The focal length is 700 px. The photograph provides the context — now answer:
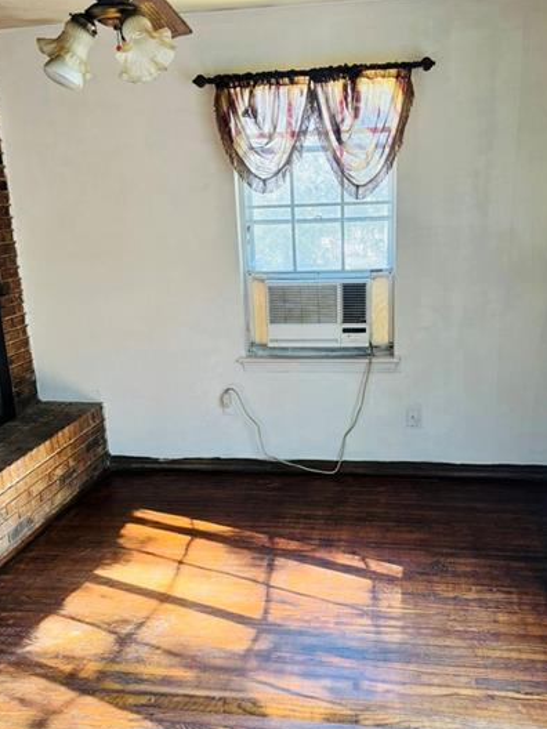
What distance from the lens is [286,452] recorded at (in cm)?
411

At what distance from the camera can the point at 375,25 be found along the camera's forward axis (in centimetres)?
354

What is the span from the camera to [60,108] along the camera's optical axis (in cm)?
395

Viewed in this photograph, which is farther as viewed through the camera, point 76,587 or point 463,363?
point 463,363

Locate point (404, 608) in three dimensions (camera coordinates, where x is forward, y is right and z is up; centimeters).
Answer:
(268, 51, -96)

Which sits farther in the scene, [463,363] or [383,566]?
[463,363]

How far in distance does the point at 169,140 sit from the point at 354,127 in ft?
3.29

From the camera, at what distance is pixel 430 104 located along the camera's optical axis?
3.56 meters

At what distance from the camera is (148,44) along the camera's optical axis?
1.79 metres

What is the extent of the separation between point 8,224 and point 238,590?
250cm

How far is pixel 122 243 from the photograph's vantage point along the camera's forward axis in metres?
4.03

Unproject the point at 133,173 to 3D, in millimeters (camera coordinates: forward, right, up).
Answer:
(3935, -760, 1034)

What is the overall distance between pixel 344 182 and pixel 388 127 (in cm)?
34

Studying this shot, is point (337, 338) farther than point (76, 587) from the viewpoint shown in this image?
Yes

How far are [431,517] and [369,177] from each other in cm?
174

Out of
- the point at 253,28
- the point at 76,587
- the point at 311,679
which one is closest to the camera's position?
the point at 311,679

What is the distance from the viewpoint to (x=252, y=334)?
4.02 m

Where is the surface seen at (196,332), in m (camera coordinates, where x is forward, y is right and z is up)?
(4.06, -0.44, 0.18)

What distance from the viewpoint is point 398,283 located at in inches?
148

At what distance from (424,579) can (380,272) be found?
5.46ft

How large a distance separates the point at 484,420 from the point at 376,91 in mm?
1803

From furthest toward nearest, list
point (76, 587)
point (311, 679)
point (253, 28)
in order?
1. point (253, 28)
2. point (76, 587)
3. point (311, 679)

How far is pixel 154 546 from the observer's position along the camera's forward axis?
3.32 meters
